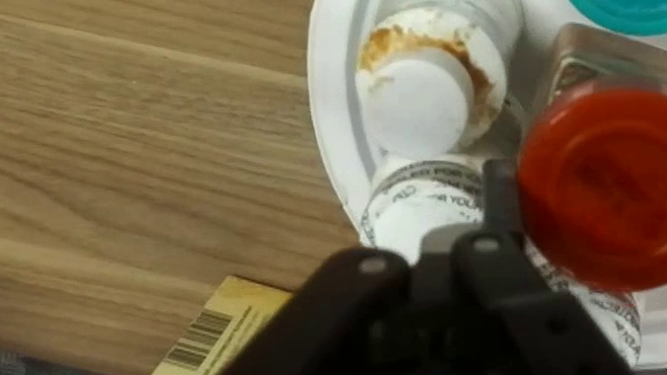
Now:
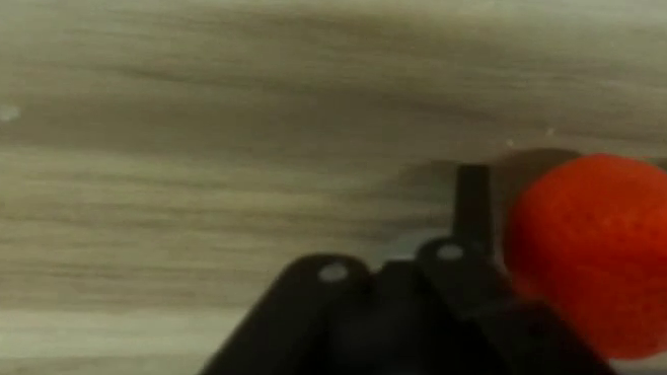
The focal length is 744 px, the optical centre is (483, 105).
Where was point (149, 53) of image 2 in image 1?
out of view
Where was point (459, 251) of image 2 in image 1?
on the gripper
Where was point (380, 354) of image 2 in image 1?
on the gripper
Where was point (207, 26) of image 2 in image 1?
out of view
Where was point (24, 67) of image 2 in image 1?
out of view
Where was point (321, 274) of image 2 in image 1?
on the gripper
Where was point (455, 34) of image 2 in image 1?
out of view
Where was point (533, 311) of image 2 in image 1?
on the gripper
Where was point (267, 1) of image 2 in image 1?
out of view
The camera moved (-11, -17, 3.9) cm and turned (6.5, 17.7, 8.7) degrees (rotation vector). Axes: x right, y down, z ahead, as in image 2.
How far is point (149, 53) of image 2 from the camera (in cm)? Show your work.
In image 1: out of view, so can't triangulate
Depth ≈ 15.2 cm
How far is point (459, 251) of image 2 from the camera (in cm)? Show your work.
In image 1: it moves with the camera, so can't triangulate
Depth ≈ 12.3 cm
